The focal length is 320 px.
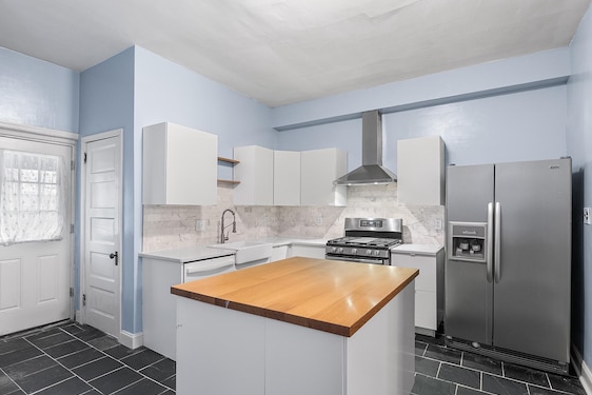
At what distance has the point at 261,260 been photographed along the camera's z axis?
12.2 feet

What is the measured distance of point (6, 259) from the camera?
3.23 metres

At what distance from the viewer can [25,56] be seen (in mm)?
3277

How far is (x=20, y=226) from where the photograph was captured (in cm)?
327

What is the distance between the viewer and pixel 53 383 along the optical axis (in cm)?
242

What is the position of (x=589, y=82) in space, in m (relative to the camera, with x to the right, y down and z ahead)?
(2.29, -0.89, 2.50)

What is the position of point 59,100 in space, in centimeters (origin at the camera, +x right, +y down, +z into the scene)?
(-259, -106, 354)

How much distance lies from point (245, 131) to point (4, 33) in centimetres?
260

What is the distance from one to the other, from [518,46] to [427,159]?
1.33 metres

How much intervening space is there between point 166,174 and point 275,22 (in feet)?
5.42

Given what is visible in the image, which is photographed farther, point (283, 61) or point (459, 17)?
point (283, 61)

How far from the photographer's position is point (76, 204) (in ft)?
12.2

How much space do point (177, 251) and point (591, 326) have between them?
11.6 ft

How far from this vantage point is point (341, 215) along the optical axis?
15.3 ft

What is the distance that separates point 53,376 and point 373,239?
341cm

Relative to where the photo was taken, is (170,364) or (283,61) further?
(283,61)

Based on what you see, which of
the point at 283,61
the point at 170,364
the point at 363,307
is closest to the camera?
the point at 363,307

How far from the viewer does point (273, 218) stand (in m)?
5.19

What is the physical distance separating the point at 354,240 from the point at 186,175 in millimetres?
2131

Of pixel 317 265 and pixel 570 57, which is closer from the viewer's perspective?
pixel 317 265

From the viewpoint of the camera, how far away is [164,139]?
9.86 feet

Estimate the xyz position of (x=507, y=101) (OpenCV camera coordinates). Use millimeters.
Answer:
(2343, -1063, 3562)

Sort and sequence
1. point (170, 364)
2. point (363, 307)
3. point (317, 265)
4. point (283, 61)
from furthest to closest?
point (283, 61), point (170, 364), point (317, 265), point (363, 307)
